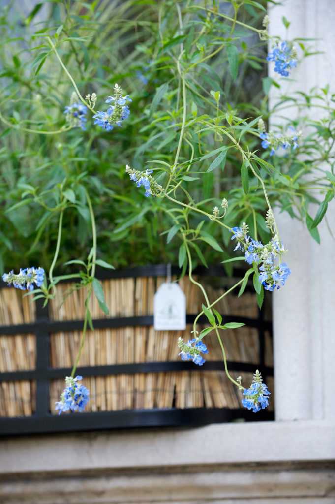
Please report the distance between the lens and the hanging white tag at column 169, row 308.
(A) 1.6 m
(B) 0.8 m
A
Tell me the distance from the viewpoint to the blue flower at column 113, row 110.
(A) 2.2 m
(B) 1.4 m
B
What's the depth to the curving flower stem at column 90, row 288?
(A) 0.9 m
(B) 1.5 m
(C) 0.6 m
B
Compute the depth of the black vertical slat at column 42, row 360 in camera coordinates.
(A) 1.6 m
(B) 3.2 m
A
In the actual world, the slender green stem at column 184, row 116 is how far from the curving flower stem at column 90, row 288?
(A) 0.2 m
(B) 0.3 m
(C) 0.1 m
B
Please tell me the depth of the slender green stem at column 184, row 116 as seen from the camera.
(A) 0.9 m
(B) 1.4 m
B
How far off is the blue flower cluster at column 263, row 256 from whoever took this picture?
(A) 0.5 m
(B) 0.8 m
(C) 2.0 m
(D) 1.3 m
D
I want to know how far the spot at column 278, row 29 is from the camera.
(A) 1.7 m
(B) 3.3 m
A
